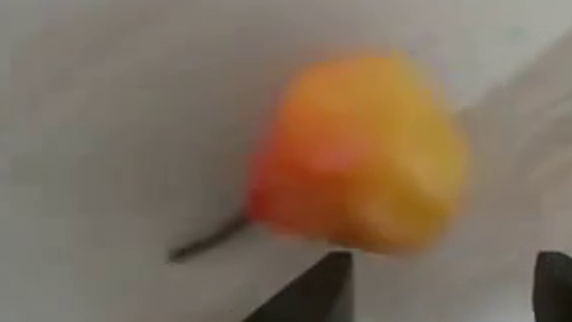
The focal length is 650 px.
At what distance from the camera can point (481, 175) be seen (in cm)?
12.3

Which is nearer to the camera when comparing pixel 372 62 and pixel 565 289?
pixel 565 289

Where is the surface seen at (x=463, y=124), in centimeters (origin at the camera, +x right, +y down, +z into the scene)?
(3.4, -0.7, 11.9)

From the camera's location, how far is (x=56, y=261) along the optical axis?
0.375 feet

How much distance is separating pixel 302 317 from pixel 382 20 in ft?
0.19

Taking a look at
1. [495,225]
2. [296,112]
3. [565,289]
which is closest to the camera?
[565,289]

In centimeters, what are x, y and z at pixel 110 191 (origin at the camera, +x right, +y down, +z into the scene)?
(-2.8, 0.5, 11.3)

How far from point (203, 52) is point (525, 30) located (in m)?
0.06

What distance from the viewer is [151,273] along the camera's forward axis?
4.62 inches

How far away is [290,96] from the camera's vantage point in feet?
0.36

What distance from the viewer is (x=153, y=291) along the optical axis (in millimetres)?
118

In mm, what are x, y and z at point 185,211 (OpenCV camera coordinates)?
(-17, 9, 115)

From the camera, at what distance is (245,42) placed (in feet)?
0.36

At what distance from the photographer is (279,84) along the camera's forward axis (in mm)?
112

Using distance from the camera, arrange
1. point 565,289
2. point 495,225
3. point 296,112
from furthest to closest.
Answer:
point 495,225
point 296,112
point 565,289

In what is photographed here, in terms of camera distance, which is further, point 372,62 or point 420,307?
point 420,307

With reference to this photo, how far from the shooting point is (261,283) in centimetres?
12.1

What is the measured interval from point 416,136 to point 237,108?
0.102ft

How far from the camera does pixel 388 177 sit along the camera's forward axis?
99mm

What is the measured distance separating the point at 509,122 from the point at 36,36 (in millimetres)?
83

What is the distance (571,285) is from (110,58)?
0.255 ft

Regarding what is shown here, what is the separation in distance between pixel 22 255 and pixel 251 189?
3.8 cm
